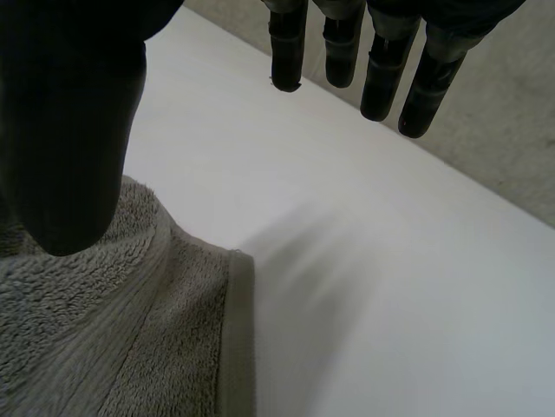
(1) Checking: how far is the spot at pixel x=308, y=278 from my camera right now?
Solution: ~32.8 centimetres
(2) Depth ordering question: the spot at pixel x=205, y=75 in front of the spot at pixel x=339, y=106 relative to the camera?
Solution: yes
(3) Please tell me the depth of the spot at pixel x=292, y=194 as seen from the camera.
Solution: ~39.8 centimetres
